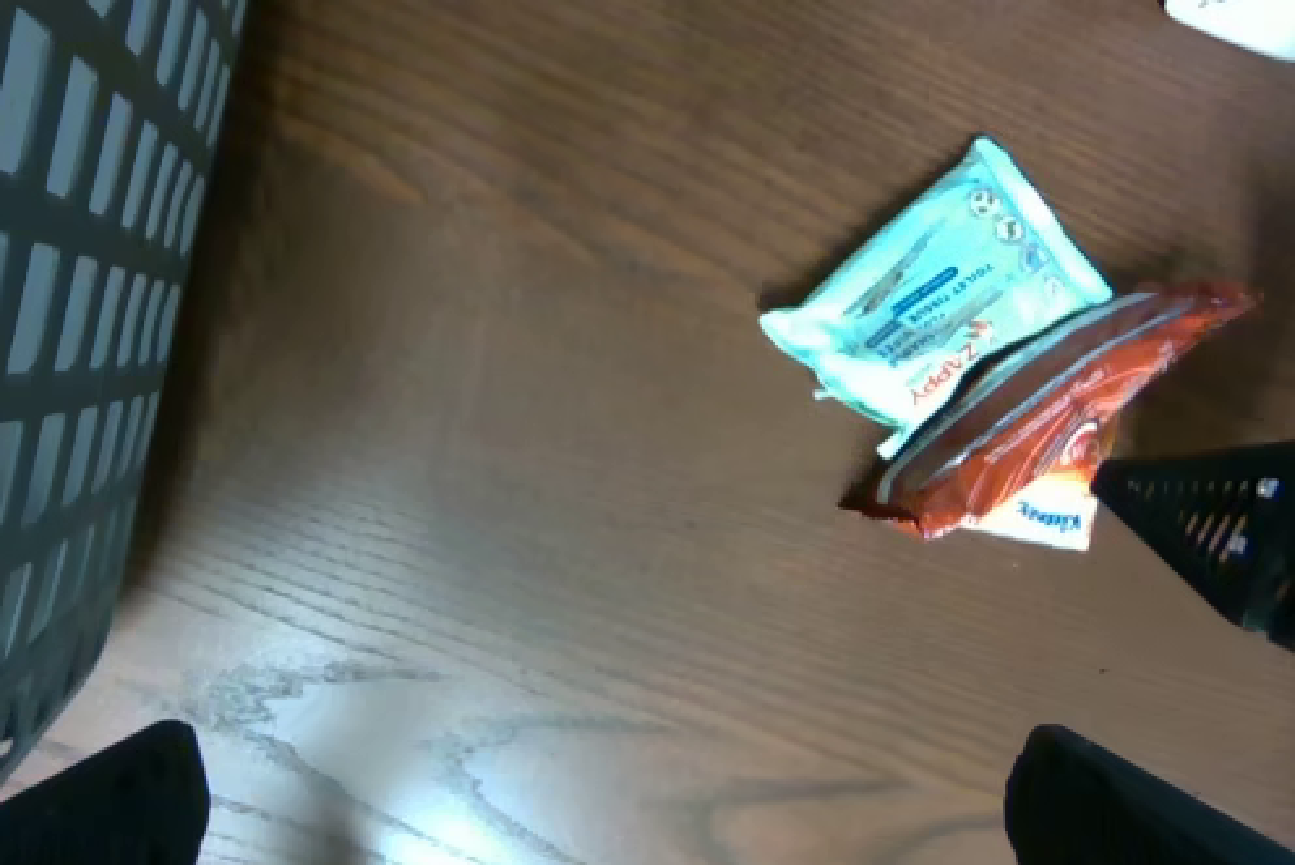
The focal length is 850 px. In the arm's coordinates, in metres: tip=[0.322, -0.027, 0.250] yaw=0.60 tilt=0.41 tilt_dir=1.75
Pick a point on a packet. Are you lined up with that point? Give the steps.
Packet: pixel (969, 273)
Spot straight below the gripper: (487, 500)
Offset right in the picture ~ 0.190 m
Offset up in the picture ~ 0.095 m
Picture right, in the arm's axes = (cos(yaw), sin(yaw)) = (cos(0.60), sin(0.60)) = (0.825, 0.565)
Picture up, in the arm's axes = (-sin(yaw), cos(yaw)) = (-0.565, 0.825)
Move = offset right * picture right + offset up * picture up = 0.190 * (0.825, 0.565) + 0.095 * (-0.565, 0.825) = (0.103, 0.186) m
Goal = tip + move = (0.322, -0.027) + (0.103, 0.186) = (0.425, 0.159) m
Length of the move = sqrt(0.103**2 + 0.186**2) = 0.213 m
Lined up (within 0.02 m)? 0.213 >= 0.02, so no
